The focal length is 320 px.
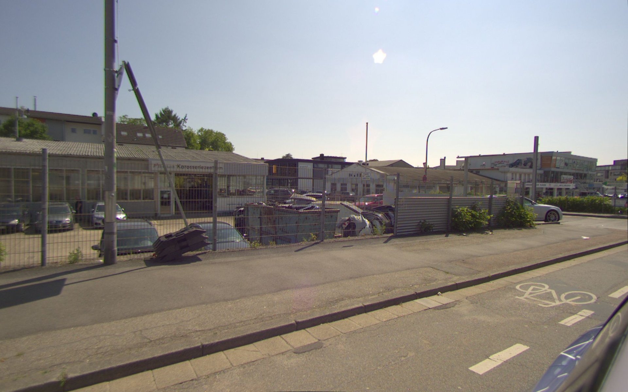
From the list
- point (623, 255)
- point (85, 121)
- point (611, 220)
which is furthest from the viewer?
point (85, 121)

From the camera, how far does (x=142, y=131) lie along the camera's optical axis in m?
61.1

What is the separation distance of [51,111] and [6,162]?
143 feet

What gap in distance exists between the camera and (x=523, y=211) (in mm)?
12502

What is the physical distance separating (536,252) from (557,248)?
104 centimetres

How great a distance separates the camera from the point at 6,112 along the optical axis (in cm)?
4899

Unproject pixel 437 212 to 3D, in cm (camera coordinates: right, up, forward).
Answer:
(391, -61, 995)

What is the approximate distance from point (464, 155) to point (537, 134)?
18.8m

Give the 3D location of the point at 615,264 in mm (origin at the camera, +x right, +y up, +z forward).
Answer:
(6670, -1525, 7076)

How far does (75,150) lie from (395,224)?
2738cm

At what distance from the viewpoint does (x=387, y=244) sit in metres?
7.55

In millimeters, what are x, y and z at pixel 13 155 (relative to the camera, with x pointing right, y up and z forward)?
(-20122, 2372, 22062)

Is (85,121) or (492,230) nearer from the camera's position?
(492,230)

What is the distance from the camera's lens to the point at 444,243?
813cm

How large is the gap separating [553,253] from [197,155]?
1176 inches

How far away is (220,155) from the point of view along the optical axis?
3426cm

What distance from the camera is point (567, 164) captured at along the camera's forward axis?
254 feet

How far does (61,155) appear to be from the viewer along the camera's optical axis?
2349cm

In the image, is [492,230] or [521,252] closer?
[521,252]

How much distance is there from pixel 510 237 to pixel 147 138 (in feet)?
206

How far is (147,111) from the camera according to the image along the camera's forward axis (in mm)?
4908

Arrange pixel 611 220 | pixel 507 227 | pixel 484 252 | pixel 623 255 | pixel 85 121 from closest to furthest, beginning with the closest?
1. pixel 484 252
2. pixel 623 255
3. pixel 507 227
4. pixel 611 220
5. pixel 85 121

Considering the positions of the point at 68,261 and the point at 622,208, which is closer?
the point at 68,261
